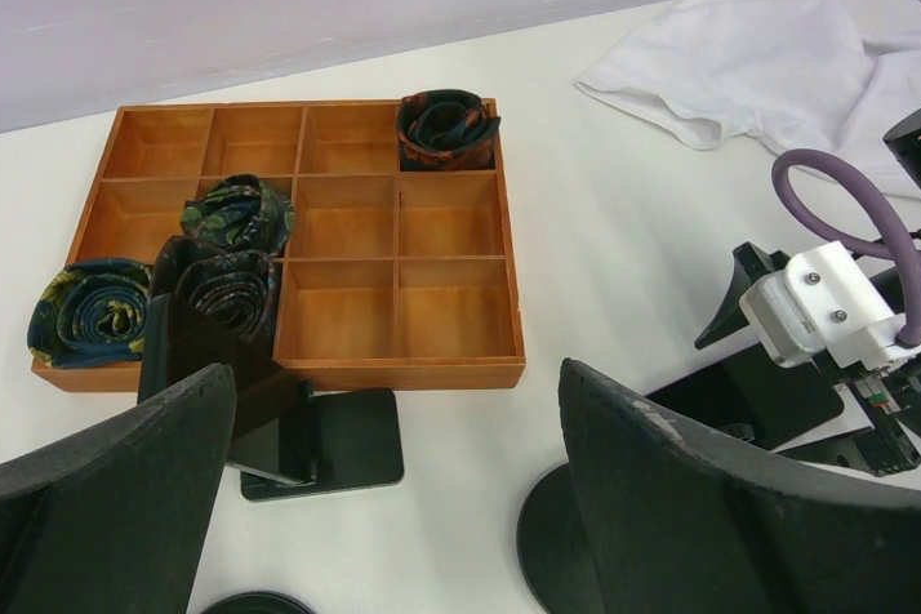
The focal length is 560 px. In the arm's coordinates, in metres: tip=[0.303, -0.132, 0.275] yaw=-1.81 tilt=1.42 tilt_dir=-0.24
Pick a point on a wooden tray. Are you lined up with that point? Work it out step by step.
Wooden tray: pixel (432, 279)
Where the gripper would land, going straight down: (408, 531)
Error right in the picture ≈ 0.021 m
Error up in the picture ≈ 0.186 m
Picture right, in the arm's axes = (cos(yaw), sin(yaw)) = (cos(-1.81), sin(-1.81)) = (-0.237, -0.972)
Picture up, in the arm's axes = (-sin(yaw), cos(yaw)) = (0.972, -0.237)
Move = error right · picture right + error up · picture up = 0.021 · (-0.237, -0.972) + 0.186 · (0.972, -0.237) = (0.176, -0.064) m
Target = tip + move = (0.303, -0.132) + (0.176, -0.064) = (0.479, -0.196) m
Distance to move = √(0.176² + (-0.064)²) = 0.187 m
Lined up (within 0.02 m)? 0.187 ≥ 0.02, so no
